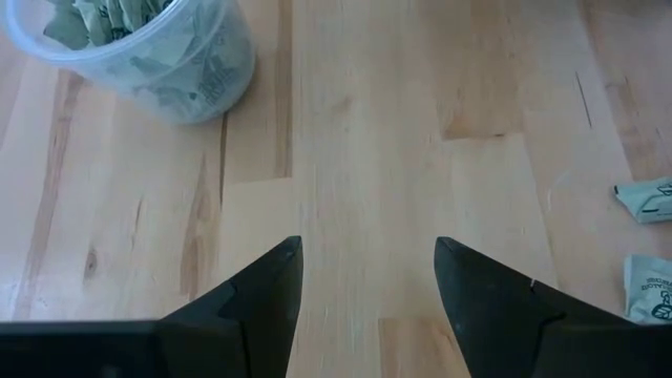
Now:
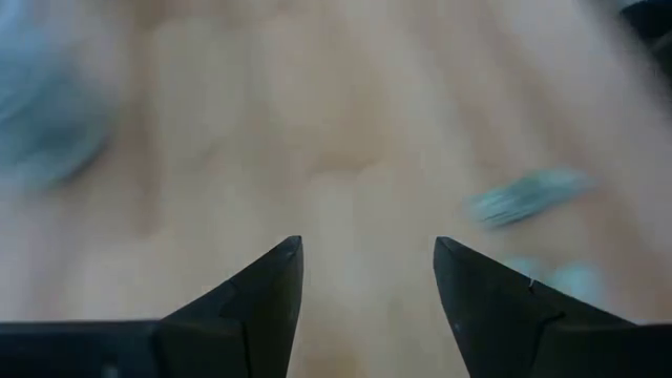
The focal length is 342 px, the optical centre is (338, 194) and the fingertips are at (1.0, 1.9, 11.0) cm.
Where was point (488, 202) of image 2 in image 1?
[648, 194]
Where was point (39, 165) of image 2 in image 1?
[197, 106]
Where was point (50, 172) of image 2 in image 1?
[205, 113]
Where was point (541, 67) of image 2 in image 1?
out of view
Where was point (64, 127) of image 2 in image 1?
[219, 74]
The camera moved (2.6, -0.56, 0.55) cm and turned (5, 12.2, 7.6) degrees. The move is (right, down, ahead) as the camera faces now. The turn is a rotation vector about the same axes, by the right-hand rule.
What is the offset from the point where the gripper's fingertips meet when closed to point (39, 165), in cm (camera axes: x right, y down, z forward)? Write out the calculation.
In image 1: (197, 106)
Lens distortion: small
Corrected for the turn = (197, 106) rotated by (-5, -12.2, -7.6) degrees = (96, 155)
Disparity in x = 96 - 39 = 57 px
Pixels from centre = 96 - 338 = -242 px
Depth = (focal length · move right - pixels from centre · move ahead) / disparity = (342 · 2.6 - (-242) · 0.55) / 57 = (889.2 - (-133.1)) / 57 = 1022.3 / 57 = 17.9 cm
Right of the camera ≈ -15.9 cm
Down from the camera ≈ -1.6 cm
Offset = (right, down, depth) - fingertips = (-15.9, -1.6, 17.9) - (1.0, 1.9, 11.0) = (-16.9, -3.5, 6.9) cm
Would the fingertips close on that exact spot? no
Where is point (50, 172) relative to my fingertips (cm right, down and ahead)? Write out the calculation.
In image 1: (205, 113)
Lens distortion: small
Corrected for the turn = (205, 113) rotated by (-5, -12.2, -7.6) degrees = (106, 161)
Disparity in x = 106 - 50 = 56 px
Pixels from centre = 106 - 338 = -232 px
Depth = (focal length · move right - pixels from centre · move ahead) / disparity = (342 · 2.6 - (-232) · 0.55) / 56 = (889.2 - (-127.6)) / 56 = 1016.8 / 56 = 18.2 cm
Right of the camera ≈ -15.6 cm
Down from the camera ≈ -1.2 cm
Offset = (right, down, depth) - fingertips = (-15.6, -1.2, 18.2) - (1.0, 1.9, 11.0) = (-16.6, -3.1, 7.2) cm
Would the fingertips close on that exact spot? no
